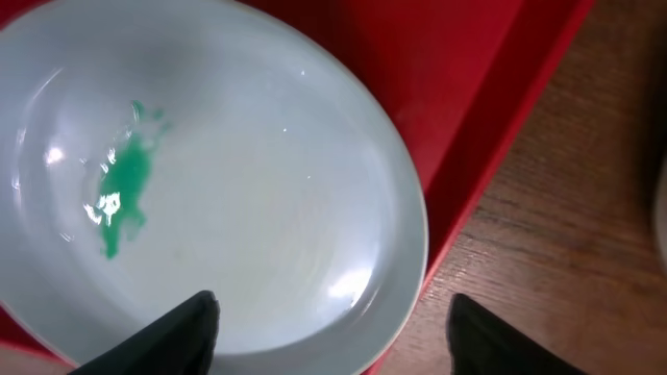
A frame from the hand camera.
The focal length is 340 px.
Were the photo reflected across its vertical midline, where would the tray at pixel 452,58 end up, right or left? left
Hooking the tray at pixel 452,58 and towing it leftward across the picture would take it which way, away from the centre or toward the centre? toward the centre
